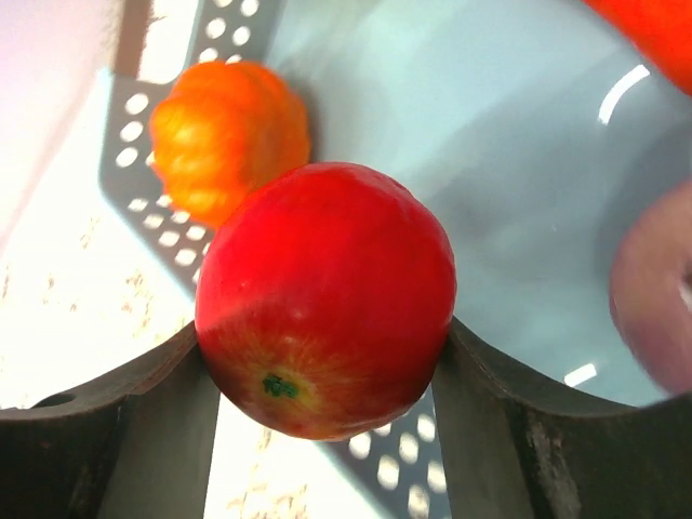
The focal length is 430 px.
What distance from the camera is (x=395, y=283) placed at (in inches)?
3.89

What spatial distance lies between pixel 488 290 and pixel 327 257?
4.66 inches

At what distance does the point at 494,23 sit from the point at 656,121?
0.233 ft

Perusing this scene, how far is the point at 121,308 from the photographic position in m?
0.41

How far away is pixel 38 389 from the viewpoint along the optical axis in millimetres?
603

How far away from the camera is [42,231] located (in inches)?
18.97

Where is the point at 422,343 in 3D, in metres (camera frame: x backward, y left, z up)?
(-0.103, -0.018, -0.020)

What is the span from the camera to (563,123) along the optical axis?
16.1cm

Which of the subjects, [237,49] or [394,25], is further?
[237,49]

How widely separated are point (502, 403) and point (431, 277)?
0.04m

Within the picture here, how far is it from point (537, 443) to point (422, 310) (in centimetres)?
4.6

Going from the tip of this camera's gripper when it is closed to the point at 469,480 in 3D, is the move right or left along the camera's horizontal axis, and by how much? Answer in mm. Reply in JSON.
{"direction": "right", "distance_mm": 33}

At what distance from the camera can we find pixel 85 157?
0.39 m

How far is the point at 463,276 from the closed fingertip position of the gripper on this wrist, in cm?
7.8

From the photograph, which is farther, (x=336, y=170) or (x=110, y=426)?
(x=336, y=170)

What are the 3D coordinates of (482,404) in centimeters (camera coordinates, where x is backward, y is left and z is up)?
(-8.4, -2.7, -2.8)

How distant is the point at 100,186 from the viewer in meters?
0.22

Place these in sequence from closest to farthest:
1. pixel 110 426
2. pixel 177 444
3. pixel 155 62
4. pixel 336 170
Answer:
pixel 110 426, pixel 177 444, pixel 336 170, pixel 155 62

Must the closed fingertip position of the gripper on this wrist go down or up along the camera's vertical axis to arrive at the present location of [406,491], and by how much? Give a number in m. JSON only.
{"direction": "down", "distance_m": 0.067}

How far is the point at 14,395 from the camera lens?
0.68 metres

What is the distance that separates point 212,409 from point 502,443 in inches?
3.03

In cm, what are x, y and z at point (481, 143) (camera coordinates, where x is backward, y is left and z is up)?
(-18.1, -5.7, 5.1)

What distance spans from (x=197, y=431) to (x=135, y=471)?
30 millimetres

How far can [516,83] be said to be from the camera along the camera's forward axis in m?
0.17

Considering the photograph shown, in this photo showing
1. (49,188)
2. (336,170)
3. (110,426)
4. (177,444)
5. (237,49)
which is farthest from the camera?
(49,188)

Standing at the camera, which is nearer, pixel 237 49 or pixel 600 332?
pixel 600 332

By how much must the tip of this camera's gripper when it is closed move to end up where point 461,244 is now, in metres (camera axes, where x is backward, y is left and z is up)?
(-0.046, -0.058, 0.027)
